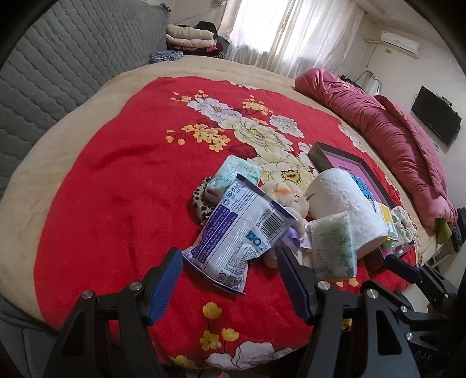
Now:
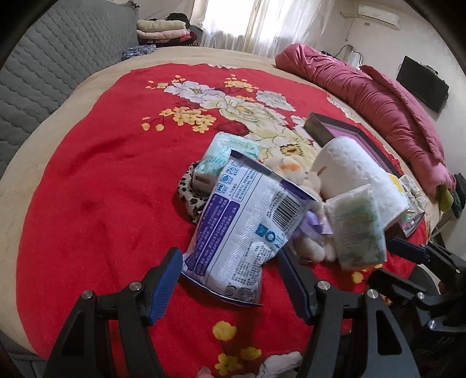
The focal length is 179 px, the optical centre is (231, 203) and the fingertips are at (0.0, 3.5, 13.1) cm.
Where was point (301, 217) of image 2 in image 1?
[283, 230]
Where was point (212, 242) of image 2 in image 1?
[214, 239]
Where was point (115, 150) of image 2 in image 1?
[141, 155]
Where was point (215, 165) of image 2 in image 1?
[224, 183]
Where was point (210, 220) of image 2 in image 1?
[215, 223]
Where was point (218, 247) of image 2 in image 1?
[217, 243]
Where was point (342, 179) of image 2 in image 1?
[327, 205]
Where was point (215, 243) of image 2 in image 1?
[215, 240]
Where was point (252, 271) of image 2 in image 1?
[240, 264]
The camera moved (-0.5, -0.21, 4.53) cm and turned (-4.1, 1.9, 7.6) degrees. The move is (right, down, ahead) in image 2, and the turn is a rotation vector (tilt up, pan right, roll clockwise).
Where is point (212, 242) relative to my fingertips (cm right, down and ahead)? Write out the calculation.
Same point in image 1: (214, 239)
Lens distortion: small
With the camera's turn undone = (214, 239) rotated by (4.1, -1.9, -7.6) degrees = (212, 228)
Shift in y = 228 - 242 = -14 px
Pixels from centre = 228 - 203 = 25 px
Depth = (focal length × move down - pixels from centre × move ahead) / shift = (179 × (-0.21) - 25 × 4.53) / (-14) = (-37.59 - 113.25) / (-14) = -150.84 / (-14) = 10.8 cm
Right of the camera ≈ -1.1 cm
Down from the camera ≈ 2.5 cm
Offset = (right, down, depth) - fingertips = (-1.1, 2.5, 10.8) - (0.0, 3.5, 13.1) = (-1.1, -1.0, -2.3) cm
Between the fingers? maybe
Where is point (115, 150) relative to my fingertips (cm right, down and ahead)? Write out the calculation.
Same point in image 1: (141, 155)
Lens distortion: too large to triangulate
Depth by eye ≈ 18.9 cm
Right of the camera ≈ -15.0 cm
Down from the camera ≈ -6.9 cm
Offset = (right, down, depth) - fingertips = (-15.0, -6.9, 18.9) - (0.0, 3.5, 13.1) = (-15.0, -10.4, 5.8) cm
Between the fingers? no
